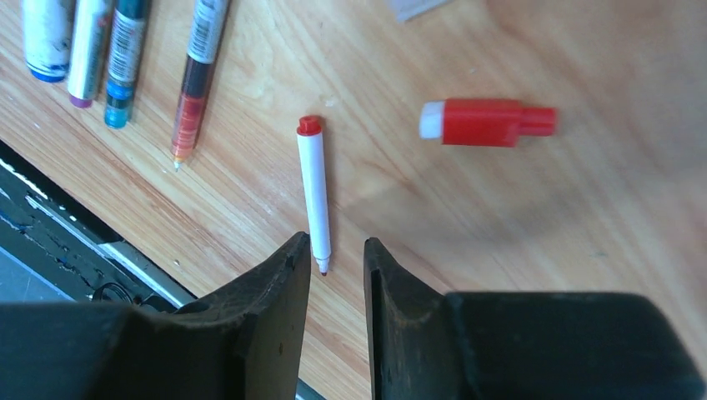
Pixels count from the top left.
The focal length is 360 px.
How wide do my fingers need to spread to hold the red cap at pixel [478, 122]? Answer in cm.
1.5cm or so.
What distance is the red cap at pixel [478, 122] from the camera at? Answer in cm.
Its depth is about 11.2cm.
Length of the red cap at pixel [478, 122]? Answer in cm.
I'd say 4.1cm.
